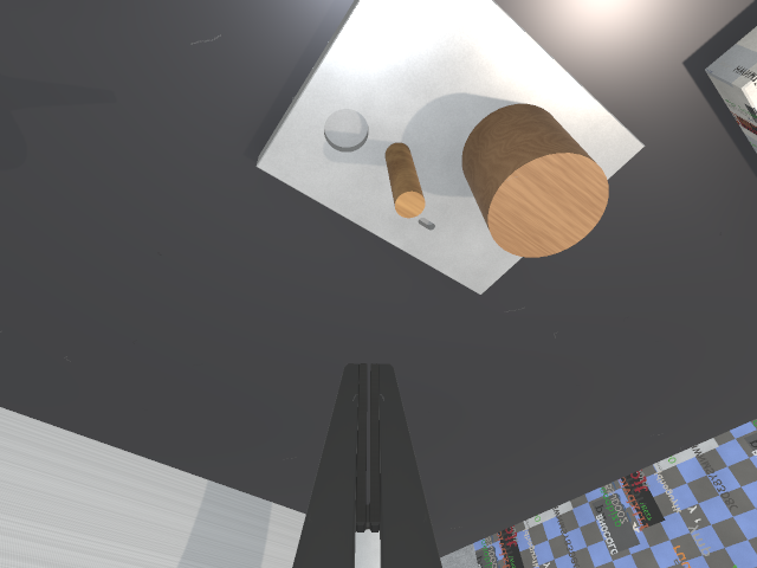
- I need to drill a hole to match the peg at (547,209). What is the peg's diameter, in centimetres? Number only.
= 5
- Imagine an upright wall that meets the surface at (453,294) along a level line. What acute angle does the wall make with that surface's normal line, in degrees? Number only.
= 0
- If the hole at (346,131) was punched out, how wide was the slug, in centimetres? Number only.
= 2
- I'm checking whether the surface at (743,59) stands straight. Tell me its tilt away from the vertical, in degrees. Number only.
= 0
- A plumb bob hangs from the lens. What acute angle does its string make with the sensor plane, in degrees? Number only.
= 50
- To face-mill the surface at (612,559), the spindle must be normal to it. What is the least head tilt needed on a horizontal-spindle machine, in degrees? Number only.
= 0
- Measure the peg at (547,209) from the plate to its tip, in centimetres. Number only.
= 5
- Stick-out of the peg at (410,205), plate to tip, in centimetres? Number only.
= 5
